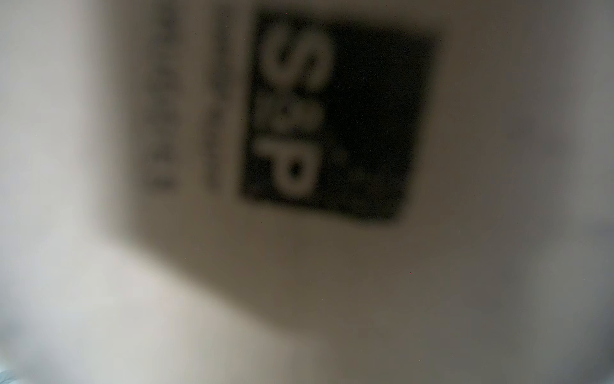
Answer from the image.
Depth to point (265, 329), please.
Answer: Point (265, 329) sits about 0.045 metres away.
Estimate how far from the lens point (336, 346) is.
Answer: Approximately 0.040 metres.
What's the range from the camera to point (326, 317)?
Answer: 0.040 metres from the camera.
